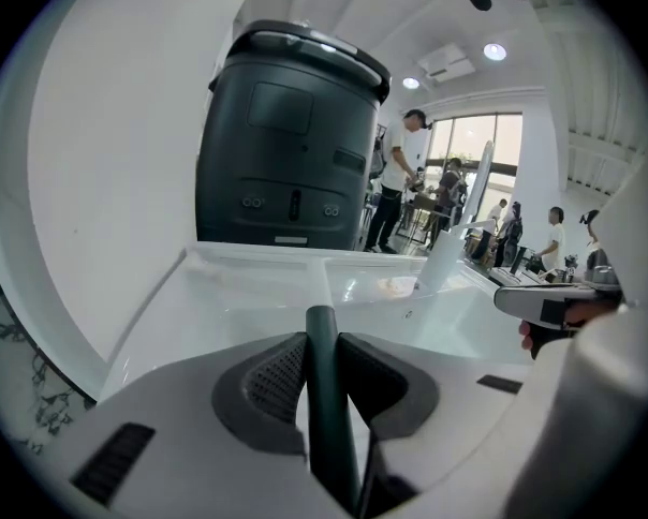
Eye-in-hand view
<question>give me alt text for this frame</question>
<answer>Fisheye view of a gripper holding a dark green rod over a glossy white surface, with a large dark case and several people behind it.</answer>
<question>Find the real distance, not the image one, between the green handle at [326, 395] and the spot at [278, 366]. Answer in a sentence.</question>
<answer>The vector from the green handle at [326, 395] to the spot at [278, 366] has a length of 3.7 cm.</answer>
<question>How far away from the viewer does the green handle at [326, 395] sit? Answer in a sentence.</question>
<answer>The green handle at [326, 395] is at a depth of 8.1 cm.</answer>
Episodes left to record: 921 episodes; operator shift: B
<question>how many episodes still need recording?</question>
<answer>There are 921 episodes left to record.</answer>
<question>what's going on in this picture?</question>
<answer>A gripper has a dark green rod between its jaws in front of a white basin-like surface and a big dark case, while people stand around a bright room in the background.</answer>
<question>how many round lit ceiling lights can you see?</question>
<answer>There are two round lit ceiling lights.</answer>
